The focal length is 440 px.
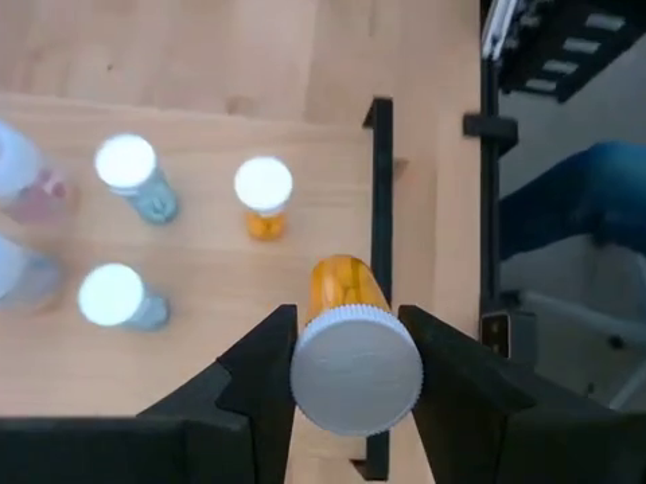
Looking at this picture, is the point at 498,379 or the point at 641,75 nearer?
the point at 498,379

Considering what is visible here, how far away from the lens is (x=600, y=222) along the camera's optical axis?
718mm

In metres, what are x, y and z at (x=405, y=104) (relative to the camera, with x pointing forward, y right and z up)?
(0.449, 0.084, 0.141)

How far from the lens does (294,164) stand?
0.868 ft

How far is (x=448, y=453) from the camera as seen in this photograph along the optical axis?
0.262 ft

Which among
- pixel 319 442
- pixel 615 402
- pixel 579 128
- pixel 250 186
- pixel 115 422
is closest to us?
pixel 115 422

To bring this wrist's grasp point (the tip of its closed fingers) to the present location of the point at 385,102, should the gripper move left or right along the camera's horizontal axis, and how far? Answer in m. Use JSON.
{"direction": "right", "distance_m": 0.028}

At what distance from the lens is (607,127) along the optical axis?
1299mm

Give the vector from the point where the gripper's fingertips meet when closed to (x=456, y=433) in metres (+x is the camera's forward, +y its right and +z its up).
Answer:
(-0.033, 0.016, -0.013)

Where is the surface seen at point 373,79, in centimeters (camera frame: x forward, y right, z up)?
(45.2, 5.2, 16.7)

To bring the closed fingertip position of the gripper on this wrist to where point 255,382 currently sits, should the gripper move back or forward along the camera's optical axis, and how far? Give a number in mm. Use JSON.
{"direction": "back", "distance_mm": 45}

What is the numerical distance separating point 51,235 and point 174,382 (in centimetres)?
10.6

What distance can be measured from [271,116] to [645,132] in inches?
53.28

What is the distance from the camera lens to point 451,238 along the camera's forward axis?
419 mm

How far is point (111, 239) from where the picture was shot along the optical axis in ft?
0.785

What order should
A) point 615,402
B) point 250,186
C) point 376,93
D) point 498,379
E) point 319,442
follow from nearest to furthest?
point 498,379 → point 250,186 → point 319,442 → point 376,93 → point 615,402

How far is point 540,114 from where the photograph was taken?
4.191ft

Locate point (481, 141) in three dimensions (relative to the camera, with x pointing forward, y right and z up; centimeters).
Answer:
(44.9, 16.1, 10.2)

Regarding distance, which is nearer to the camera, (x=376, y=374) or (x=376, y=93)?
(x=376, y=374)

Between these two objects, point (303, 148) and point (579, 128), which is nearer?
point (303, 148)

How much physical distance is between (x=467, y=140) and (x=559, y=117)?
103.2cm

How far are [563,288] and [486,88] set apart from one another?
91.3 centimetres

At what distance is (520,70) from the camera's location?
0.597 m

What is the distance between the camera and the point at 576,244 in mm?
1221

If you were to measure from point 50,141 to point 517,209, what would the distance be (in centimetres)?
83.2

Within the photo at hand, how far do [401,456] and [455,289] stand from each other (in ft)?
0.502

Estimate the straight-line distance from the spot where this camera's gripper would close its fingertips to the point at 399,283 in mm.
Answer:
299
